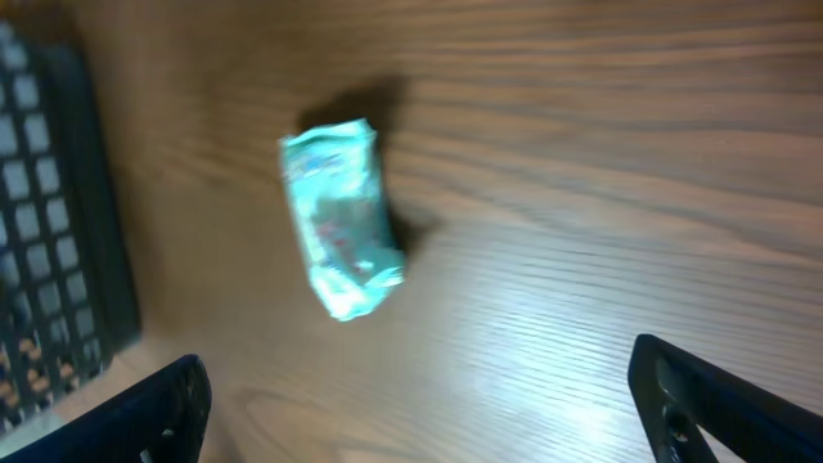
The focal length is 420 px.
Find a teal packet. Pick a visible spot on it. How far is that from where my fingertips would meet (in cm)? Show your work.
Where the fingertips would meet: at (406, 383), depth ~ 9.5 cm
Teal packet: at (352, 257), depth ~ 23.2 cm
Ahead = object depth - fingertip depth = 23.2 - 9.5 = 13.7 cm
Right of the fingertips ~ -3.0 cm
Down from the fingertips ~ -1.9 cm
Distance = sqrt(ahead**2 + right**2 + down**2) = sqrt(13.7**2 + (-3.0)**2 + (-1.9)**2) = 14.2 cm
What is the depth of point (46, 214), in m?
0.360
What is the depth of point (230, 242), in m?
0.341
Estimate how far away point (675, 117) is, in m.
0.171
